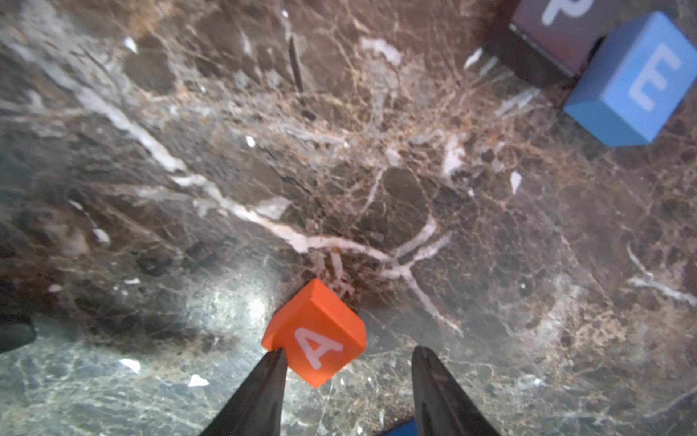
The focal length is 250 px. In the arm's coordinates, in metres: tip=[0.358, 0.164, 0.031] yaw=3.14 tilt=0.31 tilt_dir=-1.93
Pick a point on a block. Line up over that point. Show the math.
Block: pixel (315, 331)
Where the gripper would land: (346, 359)
Gap right in the image ≈ -0.012 m
Gap up in the image ≈ 0.012 m
Image right, in the arm's axes = (cos(yaw), sin(yaw)) = (cos(3.14), sin(3.14)) = (-1.000, 0.002)
Image up, in the arm's axes = (-sin(yaw), cos(yaw)) = (-0.002, -1.000)
Move = gap right × image right + gap up × image up = -0.012 × (-1.000, 0.002) + 0.012 × (-0.002, -1.000) = (0.012, -0.012) m
Goal = tip + move = (0.358, 0.164) + (0.012, -0.012) = (0.370, 0.152) m
Distance to move = √(0.012² + (-0.012)²) = 0.017 m
Lined up already (within 0.02 m)? 0.017 < 0.02, so yes
